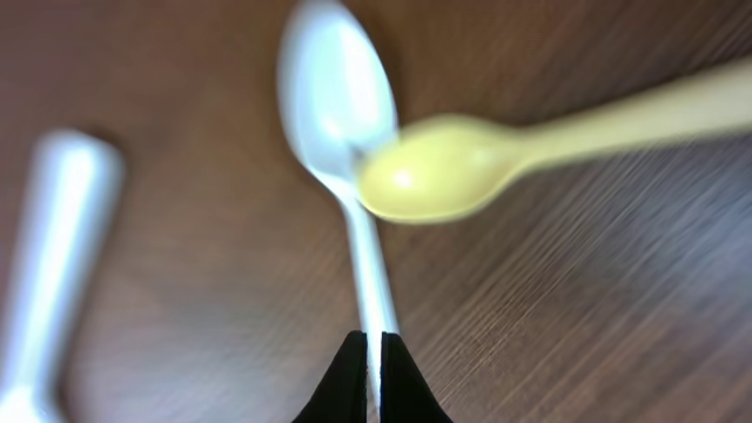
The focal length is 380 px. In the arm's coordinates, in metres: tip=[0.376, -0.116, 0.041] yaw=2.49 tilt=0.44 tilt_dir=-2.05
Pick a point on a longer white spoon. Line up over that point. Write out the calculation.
Longer white spoon: pixel (337, 112)
Going straight down, the gripper lands at: (382, 303)
Error right in the image ≈ -0.017 m
Error up in the image ≈ 0.071 m
Image right, in the arm's axes = (cos(yaw), sin(yaw)) = (cos(2.49), sin(2.49)) = (-0.795, 0.606)
Image up, in the arm's axes = (-sin(yaw), cos(yaw)) = (-0.606, -0.795)
Move = error right * image right + error up * image up = -0.017 * (-0.795, 0.606) + 0.071 * (-0.606, -0.795) = (-0.030, -0.067) m
New position = tip + move = (0.376, -0.116) + (-0.030, -0.067) = (0.346, -0.183) m
Length of the move = sqrt((-0.030)^2 + (-0.067)^2) = 0.073 m
Lined up before moving (within 0.02 m)? 0.073 >= 0.02, so no
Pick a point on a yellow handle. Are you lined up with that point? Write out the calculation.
Yellow handle: pixel (696, 107)
Going straight down, the gripper lands at: (382, 303)
Error right in the image ≈ 0.110 m
Error up in the image ≈ 0.071 m
Image right, in the arm's axes = (cos(yaw), sin(yaw)) = (cos(2.49), sin(2.49)) = (-0.795, 0.606)
Image up, in the arm's axes = (-sin(yaw), cos(yaw)) = (-0.606, -0.795)
Move = error right * image right + error up * image up = 0.110 * (-0.795, 0.606) + 0.071 * (-0.606, -0.795) = (-0.130, 0.010) m
New position = tip + move = (0.376, -0.116) + (-0.130, 0.010) = (0.246, -0.106) m
Length of the move = sqrt((-0.130)^2 + 0.010^2) = 0.130 m
Lined up (within 0.02 m)? 0.130 >= 0.02, so no
